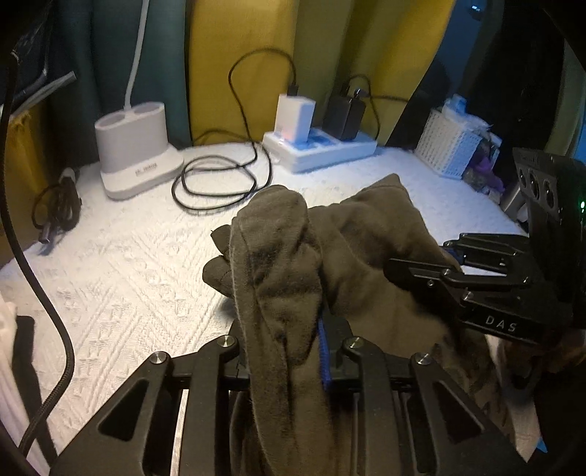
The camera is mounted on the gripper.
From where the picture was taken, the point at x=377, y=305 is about 14 centimetres away.
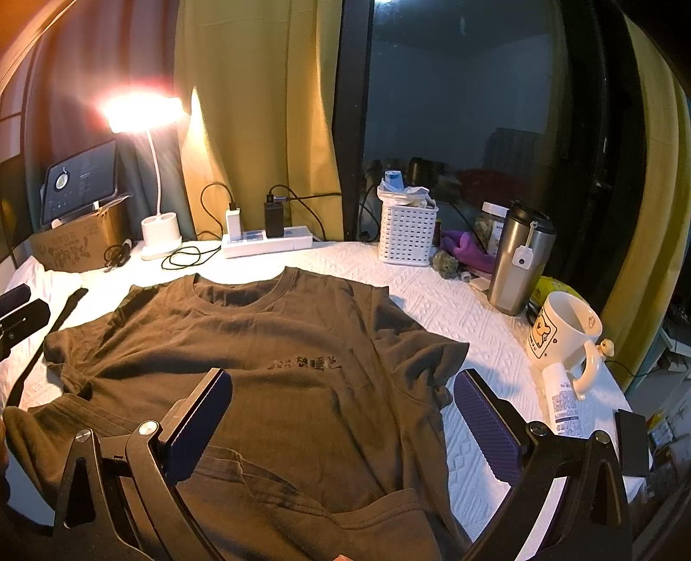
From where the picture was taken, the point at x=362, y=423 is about 23 centimetres away.
